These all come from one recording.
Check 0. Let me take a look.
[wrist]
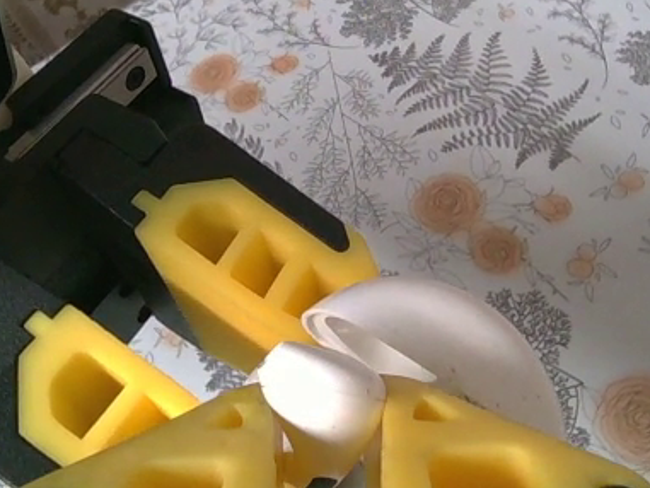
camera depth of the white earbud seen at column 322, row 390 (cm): 7.7
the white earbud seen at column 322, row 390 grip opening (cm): 1.3
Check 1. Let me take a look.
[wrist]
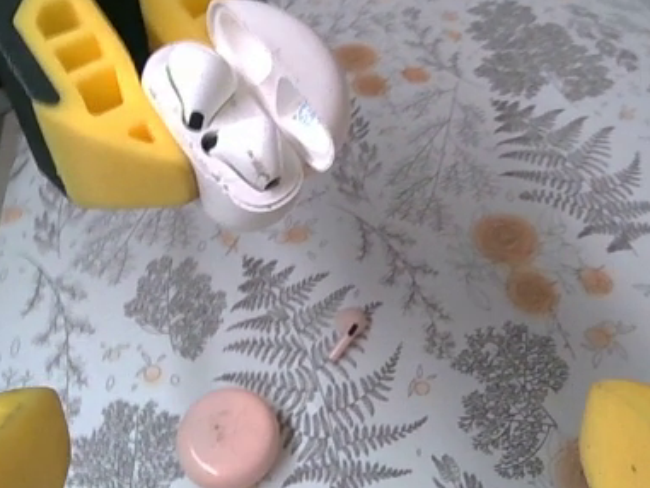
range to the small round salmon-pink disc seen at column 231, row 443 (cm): 31.0
